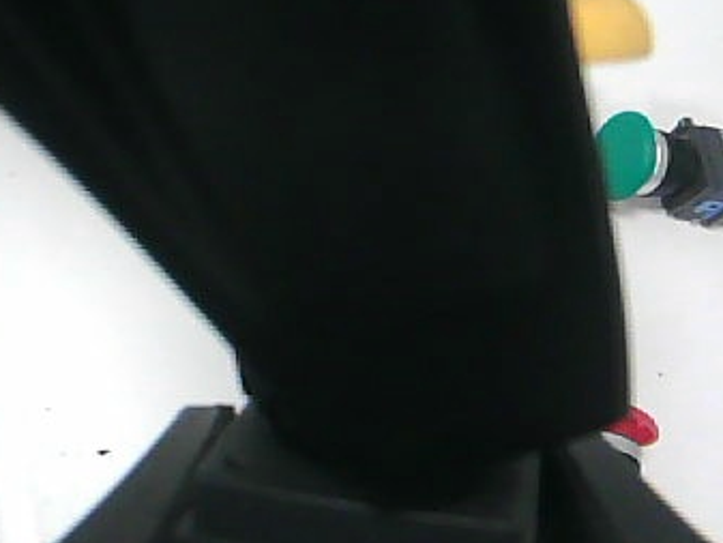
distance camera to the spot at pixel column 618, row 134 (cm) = 46
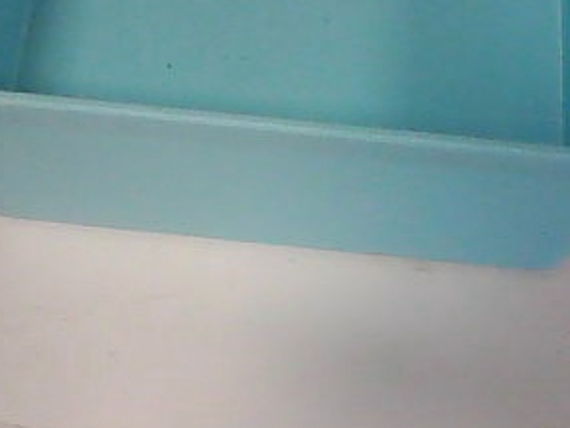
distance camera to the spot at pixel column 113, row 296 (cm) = 36
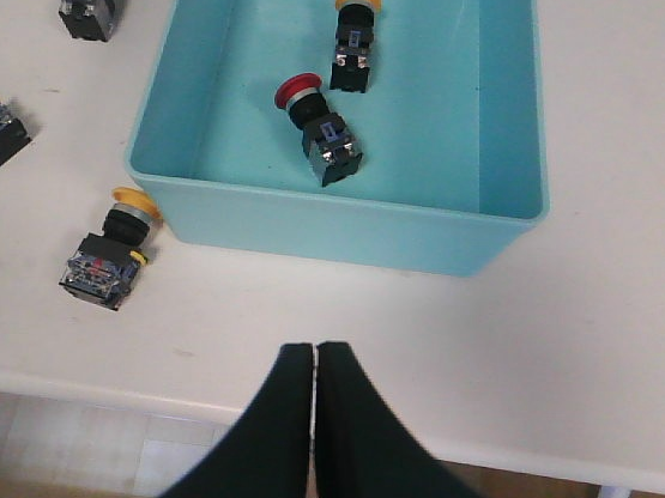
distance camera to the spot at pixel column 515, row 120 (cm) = 39
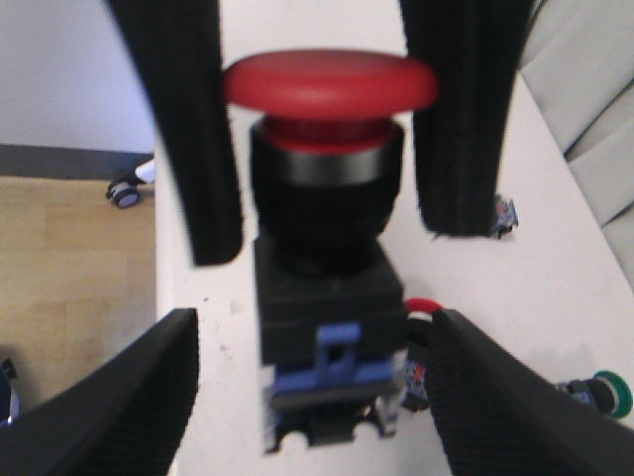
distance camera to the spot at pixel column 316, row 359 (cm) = 12
